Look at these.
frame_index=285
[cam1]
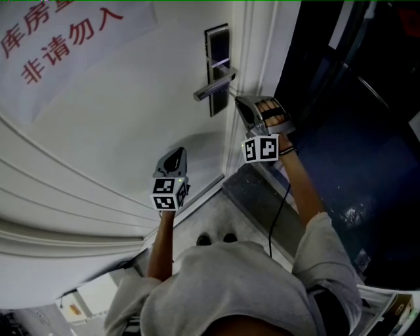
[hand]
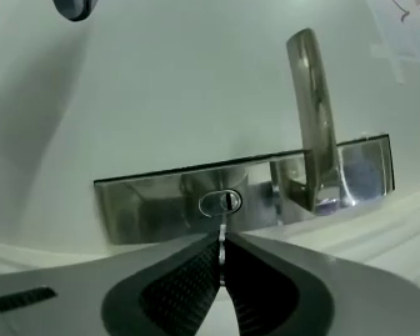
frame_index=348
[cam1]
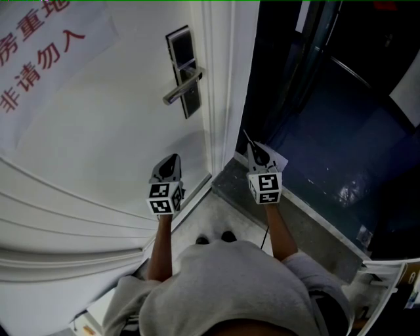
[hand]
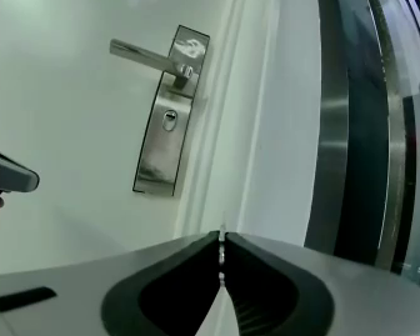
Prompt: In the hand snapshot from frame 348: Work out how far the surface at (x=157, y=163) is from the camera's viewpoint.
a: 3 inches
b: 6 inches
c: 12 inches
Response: c

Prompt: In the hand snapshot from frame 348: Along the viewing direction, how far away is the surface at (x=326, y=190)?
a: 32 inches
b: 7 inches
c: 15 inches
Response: c

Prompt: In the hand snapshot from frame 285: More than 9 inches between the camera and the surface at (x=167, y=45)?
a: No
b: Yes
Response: a

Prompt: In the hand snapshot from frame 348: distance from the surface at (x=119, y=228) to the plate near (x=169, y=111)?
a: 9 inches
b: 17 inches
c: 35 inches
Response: a

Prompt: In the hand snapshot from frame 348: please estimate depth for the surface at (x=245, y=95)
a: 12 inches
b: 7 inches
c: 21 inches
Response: a

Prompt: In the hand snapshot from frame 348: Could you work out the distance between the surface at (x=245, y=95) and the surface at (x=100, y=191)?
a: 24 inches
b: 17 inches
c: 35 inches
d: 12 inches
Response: d

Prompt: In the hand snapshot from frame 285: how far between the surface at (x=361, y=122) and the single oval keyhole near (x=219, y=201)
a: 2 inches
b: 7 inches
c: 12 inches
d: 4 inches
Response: b

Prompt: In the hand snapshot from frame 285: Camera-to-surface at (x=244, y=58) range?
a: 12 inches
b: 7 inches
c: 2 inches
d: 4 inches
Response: b

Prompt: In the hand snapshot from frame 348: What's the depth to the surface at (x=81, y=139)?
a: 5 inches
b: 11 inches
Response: b

